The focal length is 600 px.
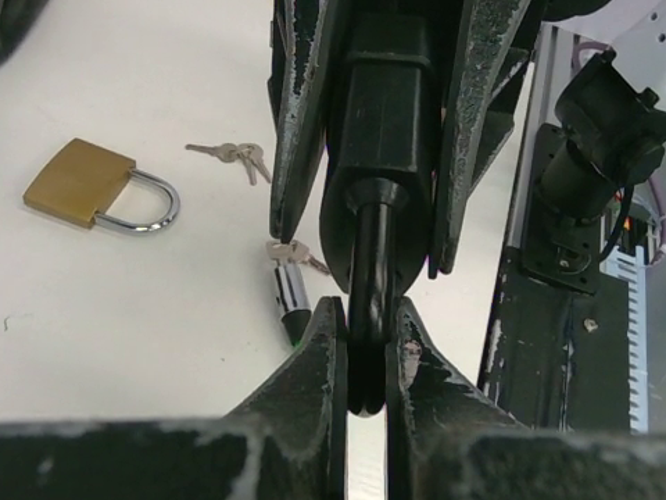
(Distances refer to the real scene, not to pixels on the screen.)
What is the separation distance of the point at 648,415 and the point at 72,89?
532 mm

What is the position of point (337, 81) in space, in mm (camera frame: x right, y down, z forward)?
(1, -40, 141)

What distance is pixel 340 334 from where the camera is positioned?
0.116m

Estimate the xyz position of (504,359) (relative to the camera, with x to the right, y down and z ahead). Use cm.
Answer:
(12.9, 8.2, 44.4)

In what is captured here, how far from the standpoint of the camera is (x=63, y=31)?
0.559m

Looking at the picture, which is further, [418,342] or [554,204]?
[554,204]

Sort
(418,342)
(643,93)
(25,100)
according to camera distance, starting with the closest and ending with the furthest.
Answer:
(418,342) → (643,93) → (25,100)

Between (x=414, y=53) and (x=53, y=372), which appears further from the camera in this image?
(x=53, y=372)

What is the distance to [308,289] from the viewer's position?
447 millimetres

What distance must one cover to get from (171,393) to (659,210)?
0.478m

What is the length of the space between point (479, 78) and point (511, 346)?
35.5 cm

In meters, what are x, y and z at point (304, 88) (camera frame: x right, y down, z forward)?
(-0.006, -0.036, 0.134)

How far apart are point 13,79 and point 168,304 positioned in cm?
25.2

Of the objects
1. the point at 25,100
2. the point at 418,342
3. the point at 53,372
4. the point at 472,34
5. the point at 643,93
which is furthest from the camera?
the point at 25,100

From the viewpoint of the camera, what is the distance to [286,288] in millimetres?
428

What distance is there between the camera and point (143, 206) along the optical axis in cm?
46.4

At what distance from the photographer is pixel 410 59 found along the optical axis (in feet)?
0.451

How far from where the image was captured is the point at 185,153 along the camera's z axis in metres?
0.501

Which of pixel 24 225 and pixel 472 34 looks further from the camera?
pixel 24 225

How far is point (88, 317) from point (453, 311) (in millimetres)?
259

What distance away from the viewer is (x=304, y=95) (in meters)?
0.134

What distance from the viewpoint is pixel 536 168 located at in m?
0.561
